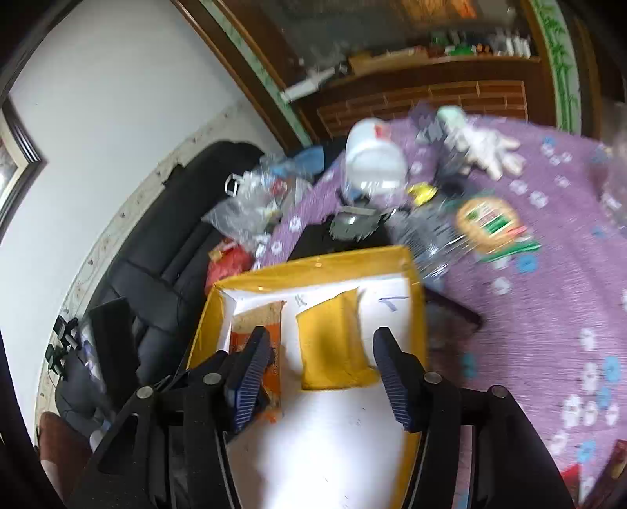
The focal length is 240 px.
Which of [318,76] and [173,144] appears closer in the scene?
[318,76]

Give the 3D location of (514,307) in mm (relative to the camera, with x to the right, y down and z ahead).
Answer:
(169, 33, 157)

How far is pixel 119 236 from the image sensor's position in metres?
0.89

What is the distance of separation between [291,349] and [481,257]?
205 millimetres

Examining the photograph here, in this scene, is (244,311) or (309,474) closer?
(309,474)

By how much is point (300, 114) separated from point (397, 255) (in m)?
1.25

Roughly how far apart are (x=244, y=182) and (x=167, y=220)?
0.41 metres

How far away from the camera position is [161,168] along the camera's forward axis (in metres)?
1.01

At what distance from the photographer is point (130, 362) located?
0.09 m

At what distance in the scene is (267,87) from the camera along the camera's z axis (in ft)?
3.70

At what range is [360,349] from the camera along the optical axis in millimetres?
168

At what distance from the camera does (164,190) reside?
3.229 ft

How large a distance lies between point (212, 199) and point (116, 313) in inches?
43.50

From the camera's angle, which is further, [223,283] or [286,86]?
[286,86]

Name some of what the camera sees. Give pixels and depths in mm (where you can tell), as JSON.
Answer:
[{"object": "yellow pack", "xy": [332, 344], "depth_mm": 173}, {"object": "box", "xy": [336, 263], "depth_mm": 204}, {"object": "cracker pack", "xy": [273, 352]}, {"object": "green-labelled pack", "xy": [489, 222], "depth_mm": 201}]

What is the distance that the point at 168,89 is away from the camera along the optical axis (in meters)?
0.90

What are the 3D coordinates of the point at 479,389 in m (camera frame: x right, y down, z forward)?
(0.122, 0.092, 0.137)

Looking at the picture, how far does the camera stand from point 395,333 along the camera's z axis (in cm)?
17.5
